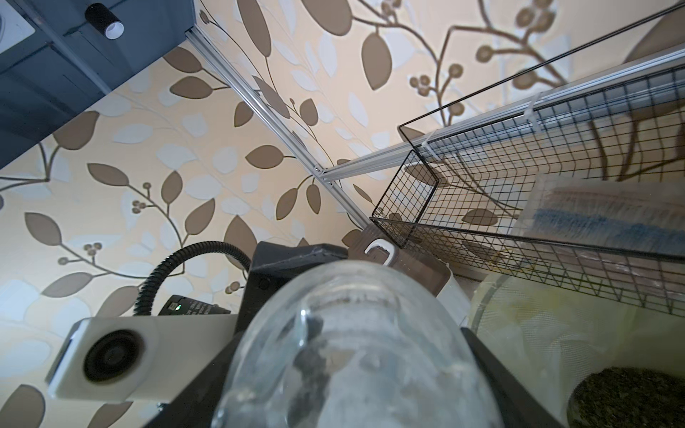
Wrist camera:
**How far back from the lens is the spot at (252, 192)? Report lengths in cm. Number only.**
78.6

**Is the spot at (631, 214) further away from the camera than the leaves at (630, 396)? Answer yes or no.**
no

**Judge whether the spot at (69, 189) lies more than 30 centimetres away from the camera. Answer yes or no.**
yes

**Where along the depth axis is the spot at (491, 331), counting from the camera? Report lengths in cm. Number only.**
32.3

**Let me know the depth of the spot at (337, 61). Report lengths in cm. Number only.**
43.7

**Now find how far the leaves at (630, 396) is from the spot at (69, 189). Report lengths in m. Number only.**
1.133

